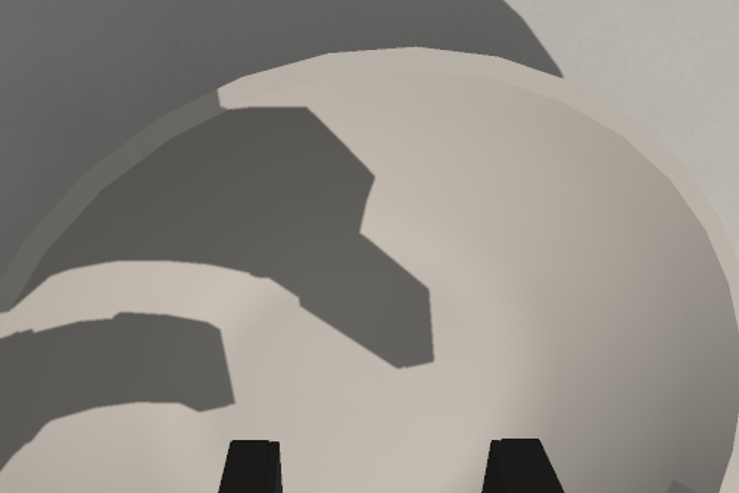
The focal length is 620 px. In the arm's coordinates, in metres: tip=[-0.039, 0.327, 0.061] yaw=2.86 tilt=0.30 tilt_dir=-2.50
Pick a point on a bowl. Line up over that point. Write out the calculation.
Bowl: pixel (361, 345)
Spot straight below the gripper: (355, 412)
Error right in the image ~ 0.001 m
Error up in the image ~ 0.016 m
Image right, in the arm's axes = (cos(yaw), sin(yaw)) = (cos(2.86), sin(2.86)) = (-0.961, 0.278)
Image up, in the arm's axes = (-sin(yaw), cos(yaw)) = (-0.278, -0.961)
Move = error right * image right + error up * image up = 0.001 * (-0.961, 0.278) + 0.016 * (-0.278, -0.961) = (-0.005, -0.015) m
Goal = tip + move = (-0.039, 0.327) + (-0.005, -0.015) = (-0.044, 0.312) m
Distance to move = sqrt((-0.005)**2 + (-0.015)**2) = 0.016 m
Lined up before the move (within 0.02 m)? 0.016 < 0.02, so yes
